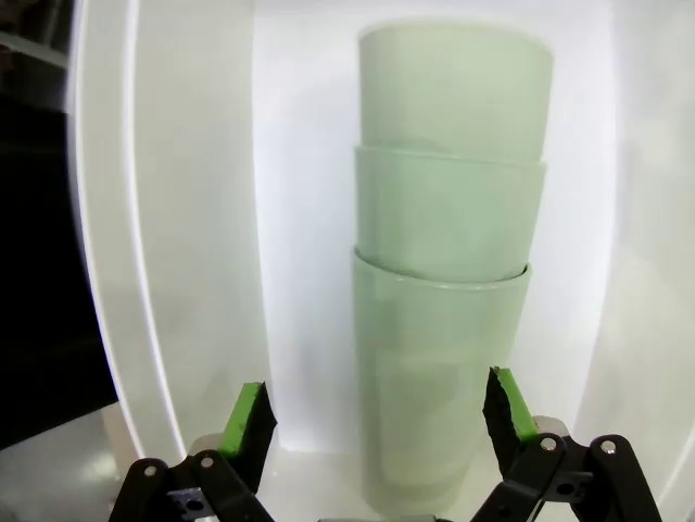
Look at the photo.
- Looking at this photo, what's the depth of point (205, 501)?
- 8.8 cm
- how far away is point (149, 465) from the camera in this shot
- 8.7 cm
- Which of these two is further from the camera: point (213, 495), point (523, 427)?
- point (523, 427)
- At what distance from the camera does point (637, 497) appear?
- 6.3 cm
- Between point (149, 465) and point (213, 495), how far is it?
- 2.3 cm
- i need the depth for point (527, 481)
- 7.7 cm
